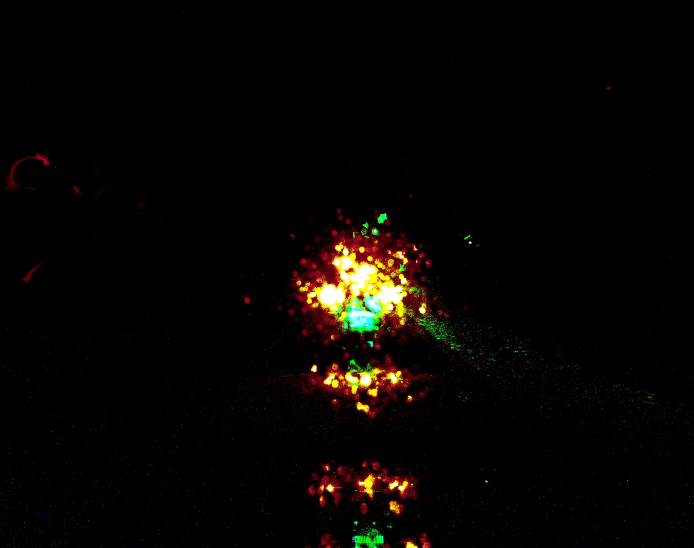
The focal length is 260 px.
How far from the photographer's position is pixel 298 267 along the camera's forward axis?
170 ft

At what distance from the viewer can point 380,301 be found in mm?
5825

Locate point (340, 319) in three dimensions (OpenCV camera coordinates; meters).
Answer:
(-0.26, 1.04, 5.78)

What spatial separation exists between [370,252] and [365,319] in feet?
147

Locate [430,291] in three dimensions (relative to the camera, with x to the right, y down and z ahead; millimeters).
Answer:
(3805, 901, 12632)

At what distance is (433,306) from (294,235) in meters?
64.9

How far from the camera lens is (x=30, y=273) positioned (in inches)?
402

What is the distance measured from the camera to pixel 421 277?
53.7 ft

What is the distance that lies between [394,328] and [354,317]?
3.05 feet

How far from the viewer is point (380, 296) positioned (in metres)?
5.88

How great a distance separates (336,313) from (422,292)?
923 cm

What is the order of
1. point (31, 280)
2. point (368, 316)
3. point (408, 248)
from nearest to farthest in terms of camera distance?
point (368, 316) < point (31, 280) < point (408, 248)

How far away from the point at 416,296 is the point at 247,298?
9581 millimetres

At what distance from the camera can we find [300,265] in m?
52.0

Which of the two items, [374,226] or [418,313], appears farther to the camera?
[374,226]

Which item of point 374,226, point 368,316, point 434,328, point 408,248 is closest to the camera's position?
point 368,316

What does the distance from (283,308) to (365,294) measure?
21.3 ft

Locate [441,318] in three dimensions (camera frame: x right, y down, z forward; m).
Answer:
(2.56, 1.31, 7.41)

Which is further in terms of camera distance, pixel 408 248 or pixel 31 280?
pixel 408 248

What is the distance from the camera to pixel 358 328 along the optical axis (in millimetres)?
5783

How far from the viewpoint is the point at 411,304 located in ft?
34.5

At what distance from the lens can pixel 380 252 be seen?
49886 millimetres

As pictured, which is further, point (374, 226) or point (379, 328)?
point (374, 226)
